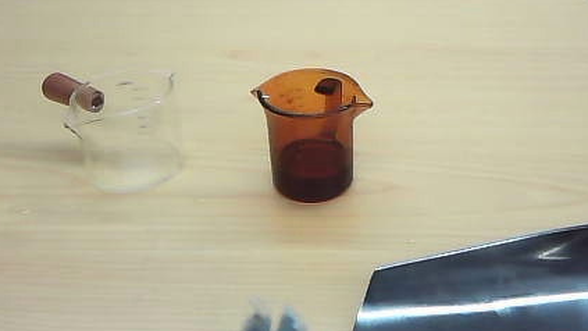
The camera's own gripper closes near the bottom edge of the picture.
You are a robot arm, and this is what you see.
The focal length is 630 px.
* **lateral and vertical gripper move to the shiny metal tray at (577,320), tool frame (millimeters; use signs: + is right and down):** (105, 136)
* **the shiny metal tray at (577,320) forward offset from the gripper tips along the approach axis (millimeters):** 109
